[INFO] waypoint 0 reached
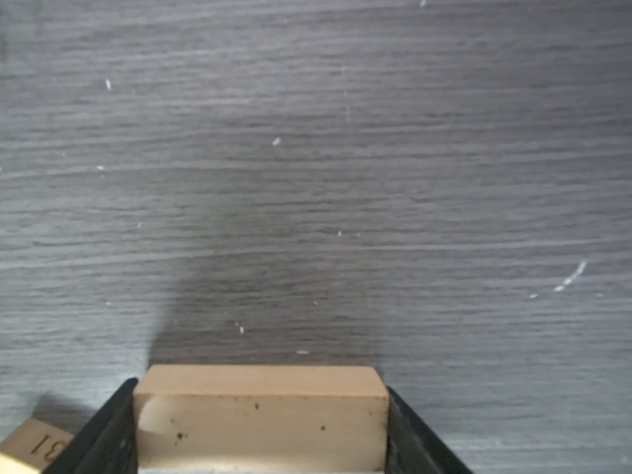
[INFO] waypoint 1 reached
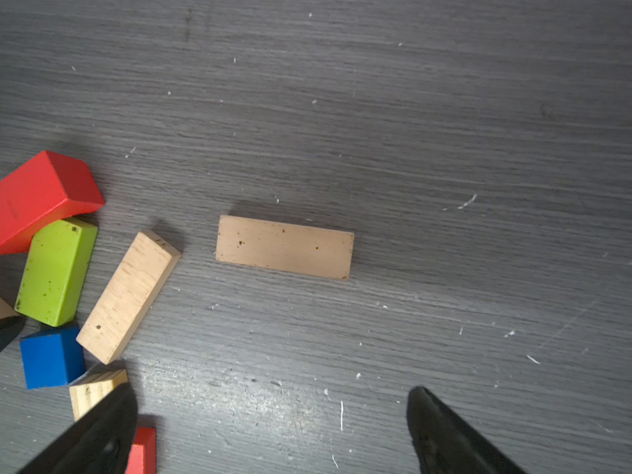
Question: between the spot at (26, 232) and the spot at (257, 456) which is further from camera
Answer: the spot at (257, 456)

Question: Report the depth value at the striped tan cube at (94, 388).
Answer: 6.0in

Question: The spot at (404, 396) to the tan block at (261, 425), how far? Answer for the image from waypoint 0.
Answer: 1.9in

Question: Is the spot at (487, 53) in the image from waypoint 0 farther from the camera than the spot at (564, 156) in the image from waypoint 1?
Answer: nope

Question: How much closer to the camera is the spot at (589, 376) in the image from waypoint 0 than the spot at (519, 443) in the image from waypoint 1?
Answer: 2.7in

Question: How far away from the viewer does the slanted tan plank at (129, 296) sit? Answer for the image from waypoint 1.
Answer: 6.0in

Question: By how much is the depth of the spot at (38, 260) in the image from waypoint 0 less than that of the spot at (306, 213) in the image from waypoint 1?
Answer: 3.4in

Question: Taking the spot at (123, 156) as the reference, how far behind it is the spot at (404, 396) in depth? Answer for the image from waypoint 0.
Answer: 0.8in

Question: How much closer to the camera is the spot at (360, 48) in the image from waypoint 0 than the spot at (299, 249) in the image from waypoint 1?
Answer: 2.7in

